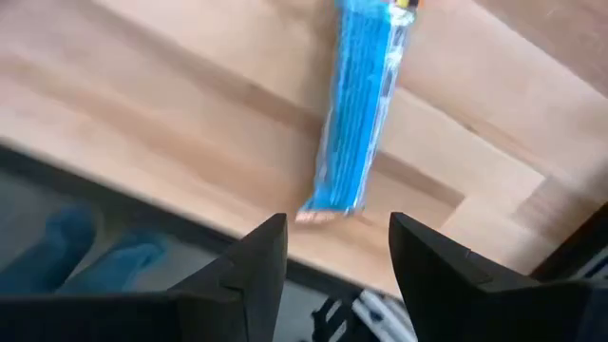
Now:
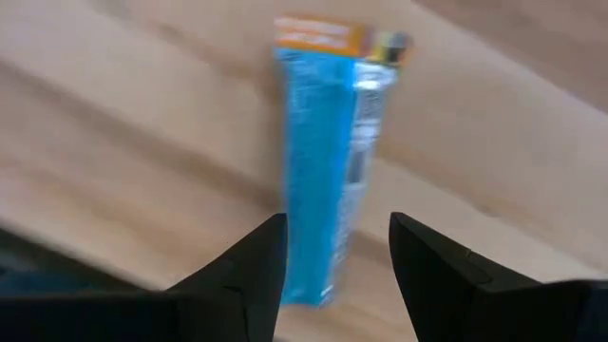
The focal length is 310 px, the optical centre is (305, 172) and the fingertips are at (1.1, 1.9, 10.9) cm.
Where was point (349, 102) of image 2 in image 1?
[388, 32]
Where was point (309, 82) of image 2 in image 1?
[357, 15]
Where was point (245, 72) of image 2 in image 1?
[301, 13]
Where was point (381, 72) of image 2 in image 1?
[405, 14]
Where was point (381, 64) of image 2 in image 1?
[404, 8]
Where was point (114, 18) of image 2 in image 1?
out of view
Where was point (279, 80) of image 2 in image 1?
[331, 19]
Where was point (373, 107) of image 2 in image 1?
[400, 41]
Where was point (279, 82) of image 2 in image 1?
[331, 21]
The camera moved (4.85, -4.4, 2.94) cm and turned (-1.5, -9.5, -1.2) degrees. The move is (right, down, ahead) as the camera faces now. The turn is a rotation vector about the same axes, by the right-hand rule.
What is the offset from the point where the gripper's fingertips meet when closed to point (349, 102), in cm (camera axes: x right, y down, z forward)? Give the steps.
In image 1: (388, 32)
Lens distortion: small
Corrected for the turn = (388, 32) rotated by (1.5, 9.5, 1.2) degrees = (451, 15)
Shift in x = 451 − 349 = 102 px
Pixels from centre = 451 − 305 = 146 px
Depth = (focal length × move right − pixels from centre × move ahead) ÷ shift = (310 × 4.85 − 146 × 2.94) ÷ 102 = (1503.5 − 429.24) ÷ 102 = 1074.26 ÷ 102 = 10.5 cm
Right of the camera = (x − centre x) × depth ÷ focal length = (349 − 305) × 10.5 ÷ 310 = 1.5 cm
Down from the camera = (y − centre y) × depth ÷ focal length = (102 − 172) × 10.5 ÷ 310 = -2.4 cm
From the fingertips = (right, down, depth) − fingertips = (1.5, -2.4, 10.5) − (1.1, 1.9, 10.9) = (0.4, -4.3, -0.4) cm
Between the fingers? no
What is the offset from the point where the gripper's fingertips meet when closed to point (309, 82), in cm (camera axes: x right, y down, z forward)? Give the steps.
In image 1: (357, 15)
Lens distortion: small
Corrected for the turn = (357, 15) rotated by (1.5, 9.5, 1.2) degrees = (417, -1)
Shift in x = 417 − 309 = 108 px
Pixels from centre = 417 − 305 = 112 px
Depth = (focal length × move right − pixels from centre × move ahead) ÷ shift = (310 × 4.85 − 112 × 2.94) ÷ 108 = (1503.5 − 329.28) ÷ 108 = 1174.22 ÷ 108 = 10.9 cm
Right of the camera = (x − centre x) × depth ÷ focal length = (309 − 305) × 10.9 ÷ 310 = 0.1 cm
Down from the camera = (y − centre y) × depth ÷ focal length = (82 − 172) × 10.9 ÷ 310 = -3.2 cm
From the fingertips = (right, down, depth) − fingertips = (0.1, -3.2, 10.9) − (1.1, 1.9, 10.9) = (-1.0, -5.1, 0.0) cm
Between the fingers? no
